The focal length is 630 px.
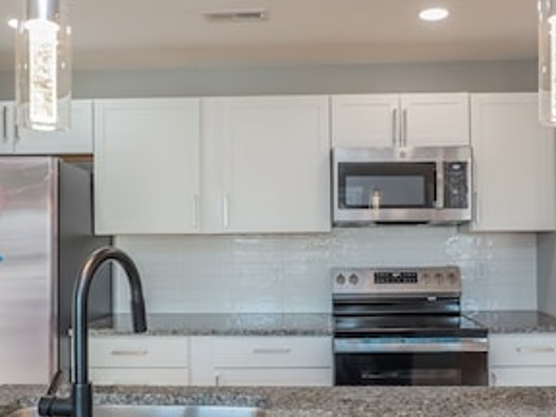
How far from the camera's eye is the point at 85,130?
3.48m

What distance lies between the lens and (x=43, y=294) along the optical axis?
113 inches

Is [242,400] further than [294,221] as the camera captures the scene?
No

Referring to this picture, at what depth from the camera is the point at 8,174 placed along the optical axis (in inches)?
115

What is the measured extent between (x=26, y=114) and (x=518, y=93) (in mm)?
2685

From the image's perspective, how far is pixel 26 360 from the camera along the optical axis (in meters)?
2.86

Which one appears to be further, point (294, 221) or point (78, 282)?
point (294, 221)

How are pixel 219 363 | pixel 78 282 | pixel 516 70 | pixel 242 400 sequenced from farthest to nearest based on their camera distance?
pixel 516 70 → pixel 219 363 → pixel 242 400 → pixel 78 282

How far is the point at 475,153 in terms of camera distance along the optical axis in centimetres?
332

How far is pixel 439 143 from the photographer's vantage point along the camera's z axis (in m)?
3.33

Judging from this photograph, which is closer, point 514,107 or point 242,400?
point 242,400

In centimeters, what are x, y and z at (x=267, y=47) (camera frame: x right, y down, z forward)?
(-5, -86, 342)

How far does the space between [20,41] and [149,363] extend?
198cm

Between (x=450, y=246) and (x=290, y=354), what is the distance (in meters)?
1.22

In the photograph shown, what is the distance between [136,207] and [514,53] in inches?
89.0

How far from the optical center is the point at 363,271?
11.6 ft

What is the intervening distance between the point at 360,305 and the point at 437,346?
688 mm

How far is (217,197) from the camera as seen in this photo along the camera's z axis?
11.2 feet

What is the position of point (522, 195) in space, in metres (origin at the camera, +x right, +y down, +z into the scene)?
(1.30, -0.06, 3.29)

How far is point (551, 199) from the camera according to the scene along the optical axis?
3.26 metres

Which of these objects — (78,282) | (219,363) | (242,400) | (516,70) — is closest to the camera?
(78,282)

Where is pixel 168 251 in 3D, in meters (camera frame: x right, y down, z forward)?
(-0.64, 0.26, 3.74)

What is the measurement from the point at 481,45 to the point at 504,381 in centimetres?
175
